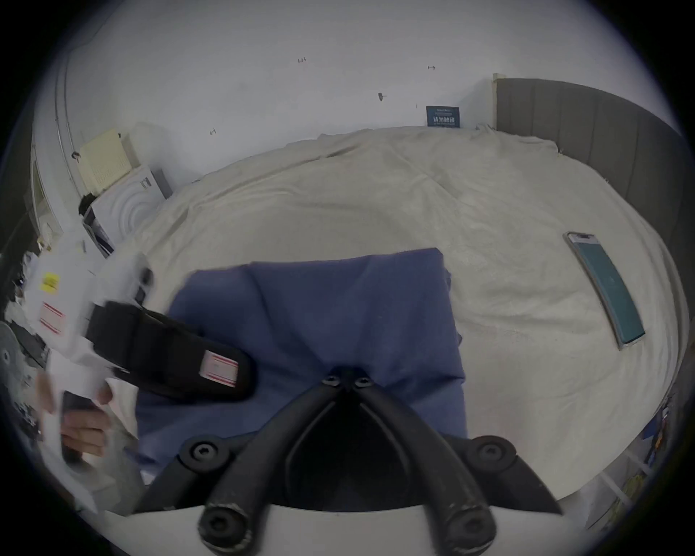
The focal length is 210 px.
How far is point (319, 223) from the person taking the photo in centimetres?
25.5

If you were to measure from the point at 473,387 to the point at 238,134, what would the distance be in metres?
1.384

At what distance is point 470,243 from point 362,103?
39.42 inches

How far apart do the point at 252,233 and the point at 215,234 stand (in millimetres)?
93

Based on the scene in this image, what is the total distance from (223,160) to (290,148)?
661mm

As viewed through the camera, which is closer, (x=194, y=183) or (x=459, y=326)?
(x=459, y=326)

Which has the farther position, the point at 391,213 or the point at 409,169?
the point at 409,169

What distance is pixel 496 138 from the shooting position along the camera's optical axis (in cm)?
42.9

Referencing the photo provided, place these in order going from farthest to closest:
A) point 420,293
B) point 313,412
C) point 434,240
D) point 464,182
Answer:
point 464,182 > point 434,240 > point 420,293 > point 313,412

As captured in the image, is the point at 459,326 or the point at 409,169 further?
the point at 409,169

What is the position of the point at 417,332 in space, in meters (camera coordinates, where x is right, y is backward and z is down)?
(0.039, -0.108, 0.030)

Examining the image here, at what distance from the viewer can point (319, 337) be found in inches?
4.56

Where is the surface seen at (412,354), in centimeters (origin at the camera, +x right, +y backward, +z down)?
(3.7, -10.8, 4.3)

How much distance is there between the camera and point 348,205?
27.1 centimetres

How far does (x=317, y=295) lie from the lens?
116 millimetres

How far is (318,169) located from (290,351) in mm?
388

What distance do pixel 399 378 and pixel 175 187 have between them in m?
1.869

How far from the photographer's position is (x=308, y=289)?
0.119 metres

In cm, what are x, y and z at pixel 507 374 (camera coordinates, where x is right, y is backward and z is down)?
(10.6, -10.0, 6.4)

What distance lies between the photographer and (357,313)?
112mm

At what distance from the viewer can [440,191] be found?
0.830ft

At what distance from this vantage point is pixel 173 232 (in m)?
0.375

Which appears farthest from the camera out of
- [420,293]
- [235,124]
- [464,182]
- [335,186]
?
[235,124]
